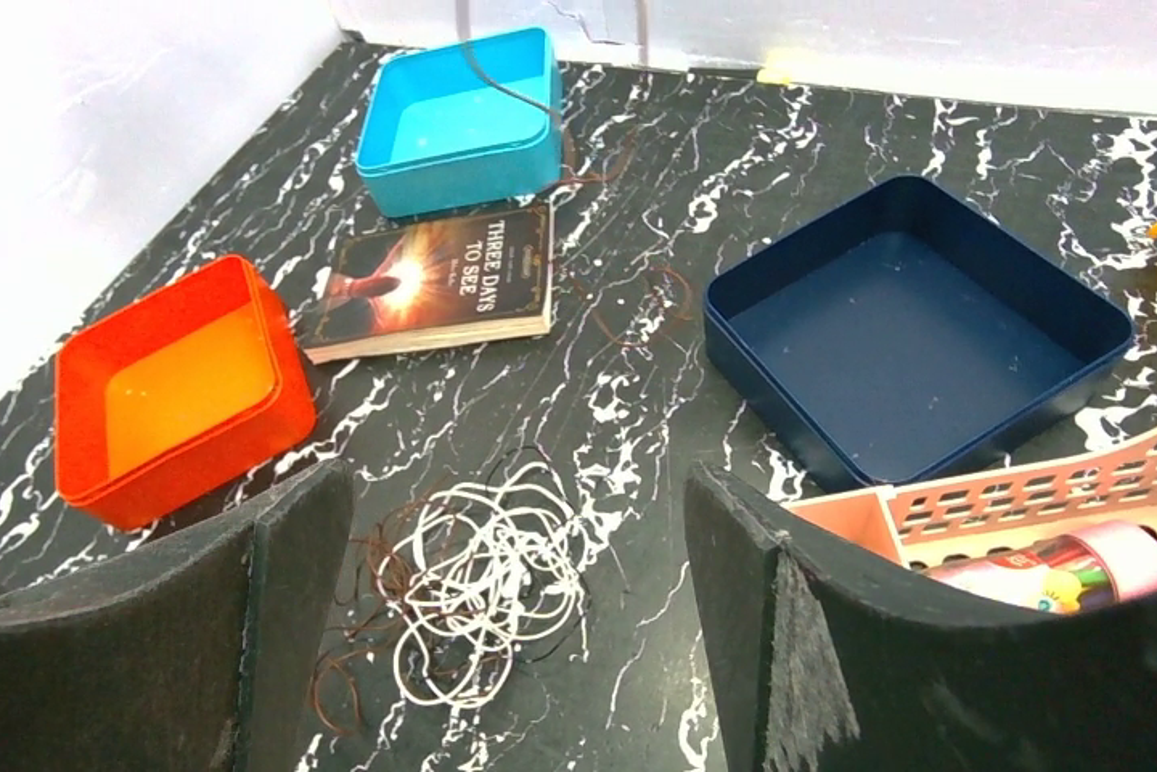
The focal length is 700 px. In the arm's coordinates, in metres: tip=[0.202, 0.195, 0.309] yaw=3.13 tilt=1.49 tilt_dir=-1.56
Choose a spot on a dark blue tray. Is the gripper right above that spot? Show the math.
Dark blue tray: pixel (910, 341)
Where the gripper would land: (671, 721)
Error right in the image ≈ 0.188 m
Error up in the image ≈ 0.226 m
Image right, in the arm's axes = (cos(yaw), sin(yaw)) = (cos(3.13), sin(3.13)) = (-1.000, 0.012)
Image up, in the arm's axes = (-sin(yaw), cos(yaw)) = (-0.012, -1.000)
Move = error right × image right + error up × image up = 0.188 × (-1.000, 0.012) + 0.226 × (-0.012, -1.000) = (-0.191, -0.224) m
Target = tip + move = (0.202, 0.195) + (-0.191, -0.224) = (0.011, -0.029) m
Length of the move = √((-0.191)² + (-0.224)²) = 0.294 m
Lined up (within 0.02 m)? 0.294 ≥ 0.02, so no
